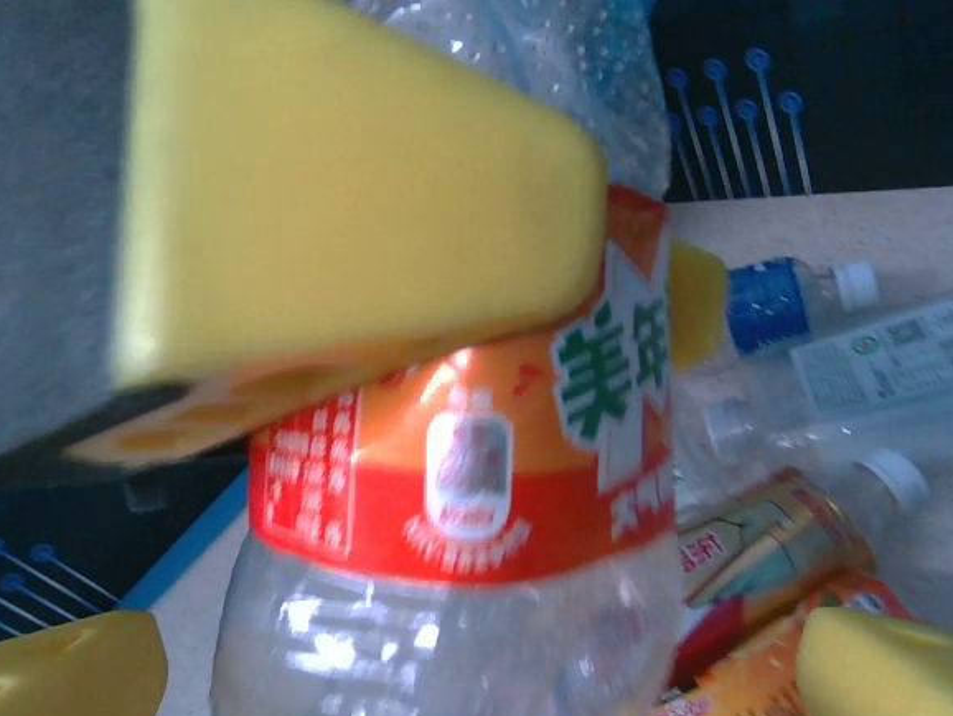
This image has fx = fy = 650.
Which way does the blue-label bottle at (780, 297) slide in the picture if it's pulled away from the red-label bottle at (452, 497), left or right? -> right
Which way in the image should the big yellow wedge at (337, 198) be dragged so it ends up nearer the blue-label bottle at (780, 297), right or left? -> right
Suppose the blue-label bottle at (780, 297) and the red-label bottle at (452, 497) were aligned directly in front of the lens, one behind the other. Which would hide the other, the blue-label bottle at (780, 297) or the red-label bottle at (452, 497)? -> the red-label bottle
